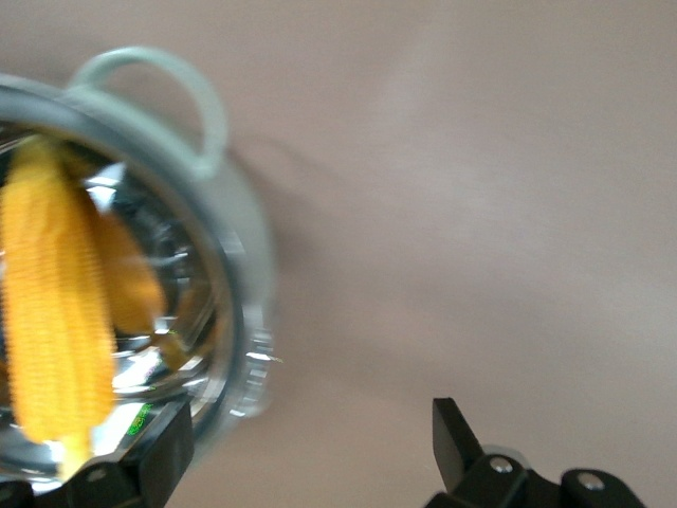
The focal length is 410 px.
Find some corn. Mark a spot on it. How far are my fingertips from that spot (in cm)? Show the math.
Where the fingertips would meet: at (314, 404), depth ≈ 16.4 cm
Corn: at (56, 319), depth ≈ 25.3 cm
Forward = object depth − fingertip depth = 25.3 − 16.4 = 8.9 cm
Right of the fingertips ≈ -16.7 cm
Down from the fingertips ≈ -2.0 cm
Total distance = √(forward² + right² + down²) = √(8.9² + (-16.7)² + (-2.0)²) = 19.0 cm
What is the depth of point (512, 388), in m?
0.408
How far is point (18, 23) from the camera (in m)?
0.282
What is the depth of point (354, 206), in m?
0.342
